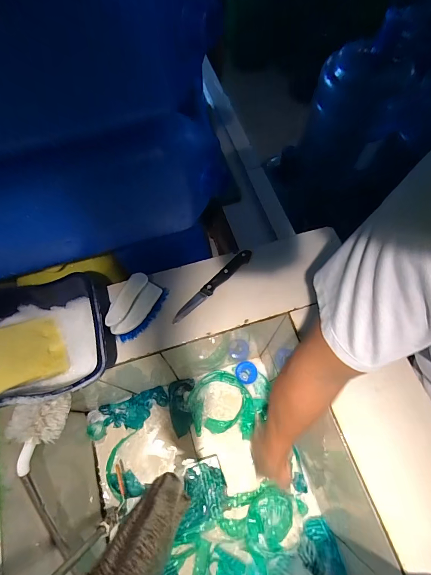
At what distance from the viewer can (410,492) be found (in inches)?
16.49

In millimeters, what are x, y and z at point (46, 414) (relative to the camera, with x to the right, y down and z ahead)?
(-255, 191, 472)

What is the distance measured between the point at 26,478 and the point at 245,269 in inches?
18.35

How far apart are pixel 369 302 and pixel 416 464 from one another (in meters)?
0.31

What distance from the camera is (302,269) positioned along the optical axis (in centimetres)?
56.6

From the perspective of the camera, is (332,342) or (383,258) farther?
(332,342)

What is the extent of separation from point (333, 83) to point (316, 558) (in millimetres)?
1150

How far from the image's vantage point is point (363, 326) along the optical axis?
279 mm

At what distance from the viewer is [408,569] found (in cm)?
38.5

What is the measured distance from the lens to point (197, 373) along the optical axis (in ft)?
2.69

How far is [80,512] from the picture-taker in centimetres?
68.9

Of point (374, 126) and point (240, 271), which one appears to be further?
point (374, 126)

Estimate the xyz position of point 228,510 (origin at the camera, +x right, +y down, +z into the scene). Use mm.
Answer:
(29, 503, 714)

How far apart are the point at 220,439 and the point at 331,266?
1.988 feet

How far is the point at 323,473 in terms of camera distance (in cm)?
73.4

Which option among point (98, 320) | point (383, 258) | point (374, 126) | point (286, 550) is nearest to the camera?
point (383, 258)

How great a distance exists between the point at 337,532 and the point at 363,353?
1.961ft

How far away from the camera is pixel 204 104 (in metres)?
1.01

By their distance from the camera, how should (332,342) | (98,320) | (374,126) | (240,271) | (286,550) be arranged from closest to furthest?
1. (332,342)
2. (98,320)
3. (240,271)
4. (286,550)
5. (374,126)

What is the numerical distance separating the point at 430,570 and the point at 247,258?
1.538ft

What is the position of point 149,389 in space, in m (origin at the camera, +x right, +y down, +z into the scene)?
(-0.168, 0.259, 0.803)

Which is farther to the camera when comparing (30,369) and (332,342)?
(30,369)

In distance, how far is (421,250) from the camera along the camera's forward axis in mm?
204
